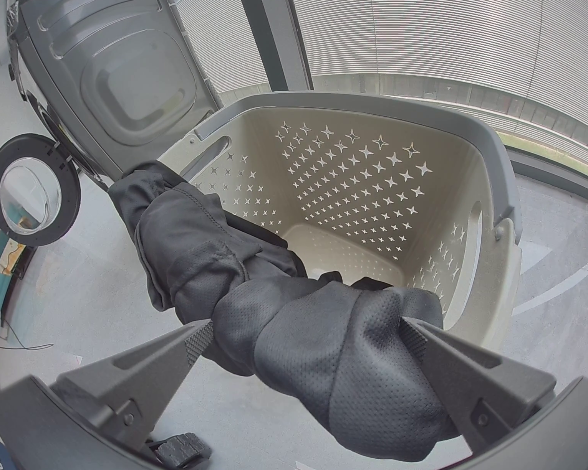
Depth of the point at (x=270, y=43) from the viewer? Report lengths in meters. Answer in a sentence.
The depth is 0.417 m.
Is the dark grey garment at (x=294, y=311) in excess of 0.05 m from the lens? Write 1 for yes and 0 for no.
1
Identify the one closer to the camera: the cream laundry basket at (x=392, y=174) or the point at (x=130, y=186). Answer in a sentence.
It looks like the point at (x=130, y=186) is nearer.
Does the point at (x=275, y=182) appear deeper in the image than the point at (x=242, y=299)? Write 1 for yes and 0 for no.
1
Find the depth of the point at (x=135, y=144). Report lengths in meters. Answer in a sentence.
I'd estimate 0.369 m.
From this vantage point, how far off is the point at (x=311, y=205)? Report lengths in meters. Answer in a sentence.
The point at (x=311, y=205) sits about 0.443 m away.
